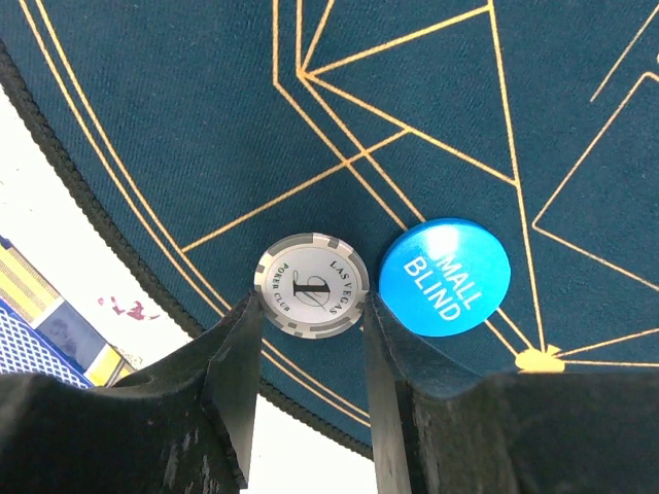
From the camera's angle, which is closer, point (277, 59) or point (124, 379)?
point (124, 379)

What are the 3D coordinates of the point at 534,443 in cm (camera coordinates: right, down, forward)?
(1.6, 1.5, 3.1)

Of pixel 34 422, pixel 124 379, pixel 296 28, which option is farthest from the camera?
pixel 296 28

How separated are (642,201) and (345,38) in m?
0.121

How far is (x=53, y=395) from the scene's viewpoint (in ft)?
0.124

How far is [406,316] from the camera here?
0.160 m

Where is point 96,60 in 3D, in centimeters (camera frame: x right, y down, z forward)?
(-7.4, -5.9, 12.4)

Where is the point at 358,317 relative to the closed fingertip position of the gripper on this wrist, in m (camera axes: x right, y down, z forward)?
(0.016, 0.006, 0.001)

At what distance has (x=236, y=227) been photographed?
14.9cm

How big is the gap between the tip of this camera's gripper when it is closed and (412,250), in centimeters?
4.0

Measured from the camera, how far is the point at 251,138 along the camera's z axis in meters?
0.135

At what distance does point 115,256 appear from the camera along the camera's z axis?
0.158 m

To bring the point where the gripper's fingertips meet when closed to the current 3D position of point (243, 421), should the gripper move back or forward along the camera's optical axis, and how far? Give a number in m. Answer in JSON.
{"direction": "back", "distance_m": 0.050}

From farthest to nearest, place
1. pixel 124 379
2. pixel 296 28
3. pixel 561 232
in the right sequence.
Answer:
1. pixel 561 232
2. pixel 296 28
3. pixel 124 379

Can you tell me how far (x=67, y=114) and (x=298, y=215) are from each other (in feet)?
0.272

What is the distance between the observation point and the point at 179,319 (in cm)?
16.7

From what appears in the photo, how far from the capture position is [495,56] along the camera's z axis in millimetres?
125

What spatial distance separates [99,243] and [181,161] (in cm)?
5.1

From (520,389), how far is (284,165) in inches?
4.64

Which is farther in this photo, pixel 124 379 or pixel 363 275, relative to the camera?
pixel 363 275

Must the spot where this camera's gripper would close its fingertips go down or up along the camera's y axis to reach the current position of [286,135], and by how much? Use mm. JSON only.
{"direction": "up", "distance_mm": 58}

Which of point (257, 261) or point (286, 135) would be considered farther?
point (257, 261)

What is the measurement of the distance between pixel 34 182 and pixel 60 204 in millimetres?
11

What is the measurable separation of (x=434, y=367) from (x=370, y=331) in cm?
3.4

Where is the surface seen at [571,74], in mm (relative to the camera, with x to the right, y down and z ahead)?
(77, -56, 128)

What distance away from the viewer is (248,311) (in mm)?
122

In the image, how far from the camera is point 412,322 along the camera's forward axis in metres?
0.162
